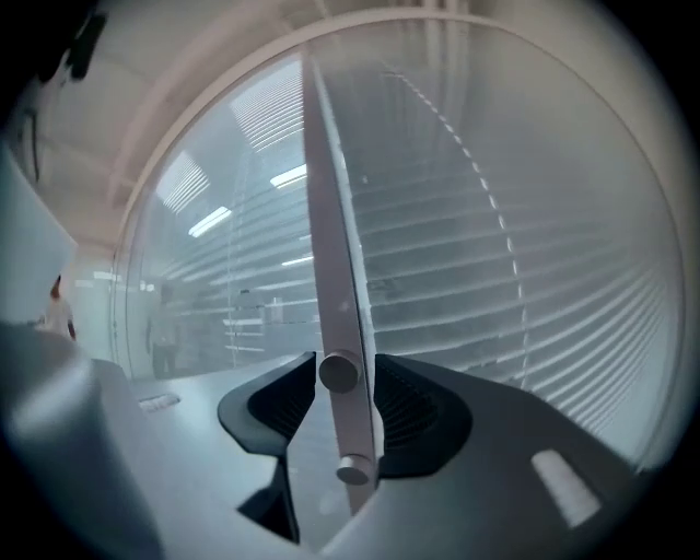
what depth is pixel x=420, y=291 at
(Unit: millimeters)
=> 148 mm
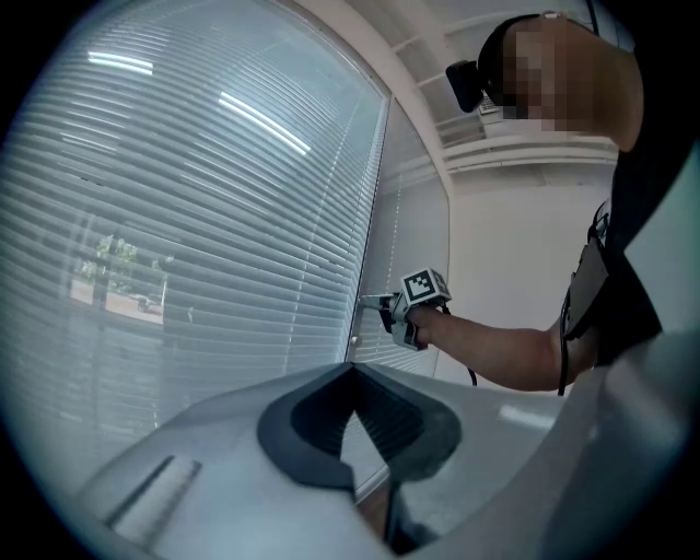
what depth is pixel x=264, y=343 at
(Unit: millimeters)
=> 281 mm
